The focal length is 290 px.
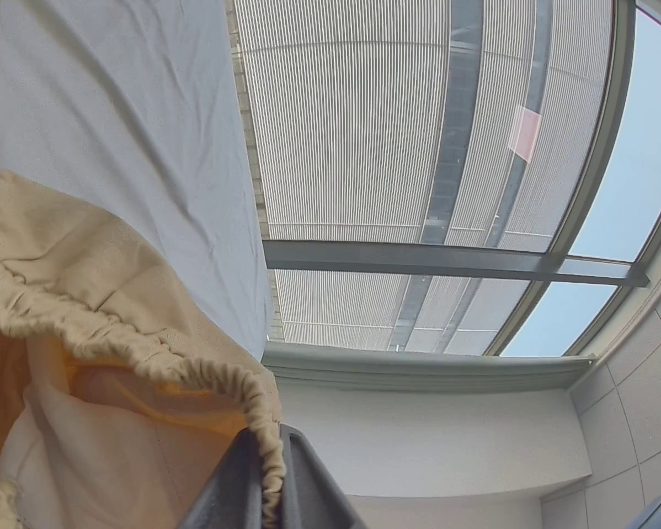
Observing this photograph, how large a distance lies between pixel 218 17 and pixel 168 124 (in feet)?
1.697

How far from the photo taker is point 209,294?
0.739 m

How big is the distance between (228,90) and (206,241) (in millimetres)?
522

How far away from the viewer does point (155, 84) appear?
0.428 meters

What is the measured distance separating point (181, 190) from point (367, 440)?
6.574 feet

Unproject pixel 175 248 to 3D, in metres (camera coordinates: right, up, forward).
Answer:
(-0.326, 0.037, 0.549)

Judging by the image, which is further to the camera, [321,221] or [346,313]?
[346,313]

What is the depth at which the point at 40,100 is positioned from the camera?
19.9 centimetres

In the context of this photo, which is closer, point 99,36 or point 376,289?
point 99,36

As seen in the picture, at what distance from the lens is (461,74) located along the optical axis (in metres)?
1.007

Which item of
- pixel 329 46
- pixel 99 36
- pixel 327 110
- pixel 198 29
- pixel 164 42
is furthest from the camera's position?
pixel 327 110

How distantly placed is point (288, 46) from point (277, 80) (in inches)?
5.59

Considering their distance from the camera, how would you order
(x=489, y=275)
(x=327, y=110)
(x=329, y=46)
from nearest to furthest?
1. (x=329, y=46)
2. (x=327, y=110)
3. (x=489, y=275)

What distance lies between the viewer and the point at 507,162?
1230mm

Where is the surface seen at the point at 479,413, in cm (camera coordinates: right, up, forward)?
(122.0, -112.9, 203.1)

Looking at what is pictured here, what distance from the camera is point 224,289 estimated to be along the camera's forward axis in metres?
0.849

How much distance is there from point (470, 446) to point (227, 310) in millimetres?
2061

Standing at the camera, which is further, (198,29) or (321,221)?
(321,221)

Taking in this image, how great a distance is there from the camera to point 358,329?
1.870 meters

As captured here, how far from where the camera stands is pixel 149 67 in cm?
39.9

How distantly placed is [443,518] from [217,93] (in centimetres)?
255.6

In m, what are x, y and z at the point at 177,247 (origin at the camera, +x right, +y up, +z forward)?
(-0.327, 0.041, 0.563)

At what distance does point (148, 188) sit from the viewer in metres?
0.443
